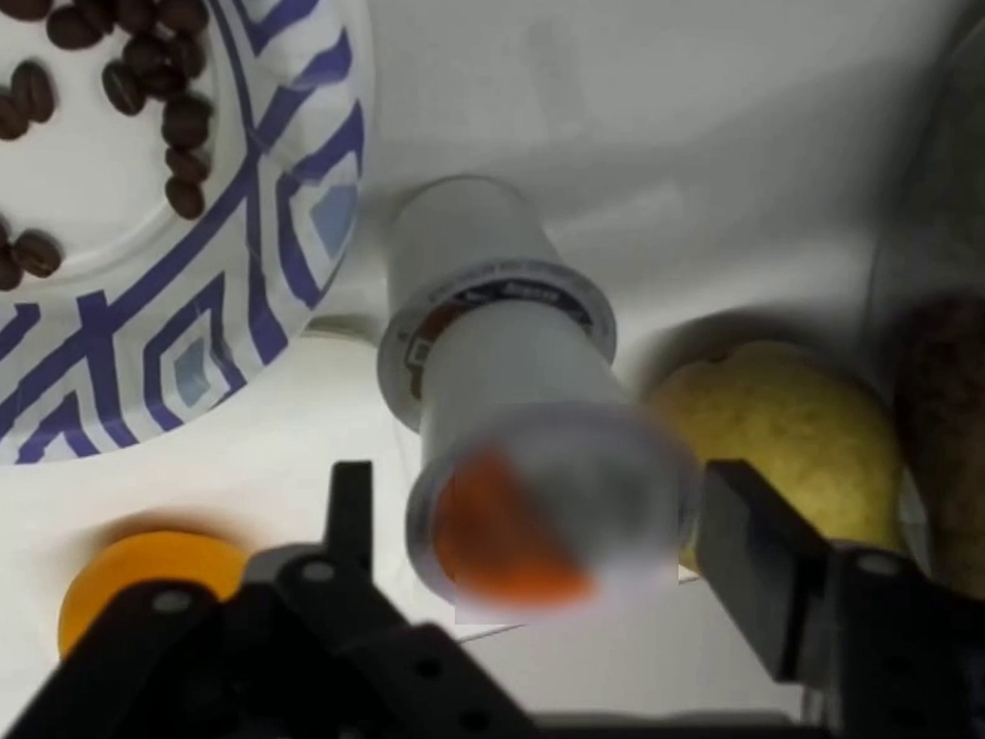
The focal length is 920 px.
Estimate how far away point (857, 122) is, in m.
0.21
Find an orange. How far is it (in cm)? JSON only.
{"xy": [152, 557], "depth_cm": 25.9}
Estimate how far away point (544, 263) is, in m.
0.18
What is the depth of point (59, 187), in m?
0.20
